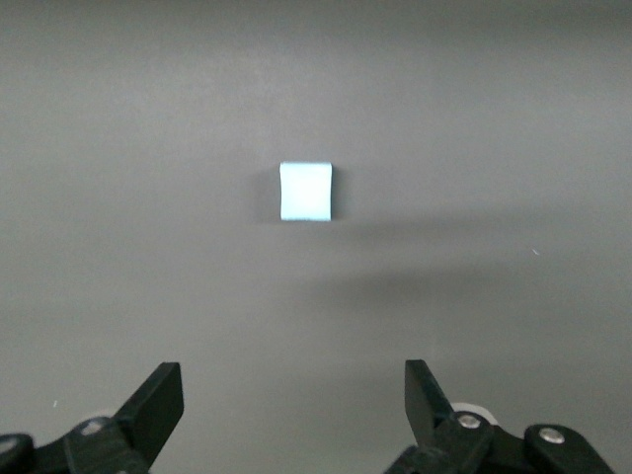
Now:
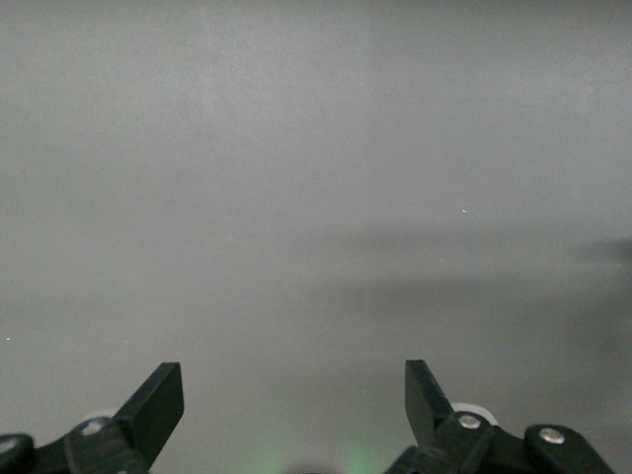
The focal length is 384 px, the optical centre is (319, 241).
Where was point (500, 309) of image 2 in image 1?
[575, 353]
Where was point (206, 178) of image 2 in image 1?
[260, 231]
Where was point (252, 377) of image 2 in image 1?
[311, 434]
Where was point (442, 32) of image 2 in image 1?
[509, 67]
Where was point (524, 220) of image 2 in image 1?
[601, 259]
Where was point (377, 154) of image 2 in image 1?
[442, 198]
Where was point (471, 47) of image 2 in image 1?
[540, 82]
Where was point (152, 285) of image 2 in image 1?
[204, 344]
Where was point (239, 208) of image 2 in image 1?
[295, 261]
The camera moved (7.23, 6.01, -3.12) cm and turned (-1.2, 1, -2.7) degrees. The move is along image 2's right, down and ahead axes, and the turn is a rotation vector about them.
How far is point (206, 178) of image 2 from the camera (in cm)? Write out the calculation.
Same point in image 1: (260, 231)
Lens distortion: small
Without the rotation = (260, 231) rotated by (1.2, -1, 2.7) degrees = (254, 220)
Shift in x = 254 − 206 = 48 px
Pixels from centre = 254 − 319 = -65 px
Depth = (focal length × move right − pixels from centre × move ahead) ÷ shift = (384 × 7.23 − (-65) × (-3.12)) ÷ 48 = (2776.32 − 202.8) ÷ 48 = 2573.52 ÷ 48 = 53.6 cm
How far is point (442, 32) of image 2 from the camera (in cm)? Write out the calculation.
Same point in image 1: (509, 67)
Lens distortion: small
Without the rotation = (509, 67) rotated by (1.2, -1, 2.7) degrees = (511, 68)
Shift in x = 511 − 442 = 69 px
Pixels from centre = 511 − 319 = 192 px
Depth = (focal length × move right − pixels from centre × move ahead) ÷ shift = (384 × 7.23 − 192 × (-3.12)) ÷ 69 = (2776.32 − (-599.04)) ÷ 69 = 3375.36 ÷ 69 = 48.9 cm
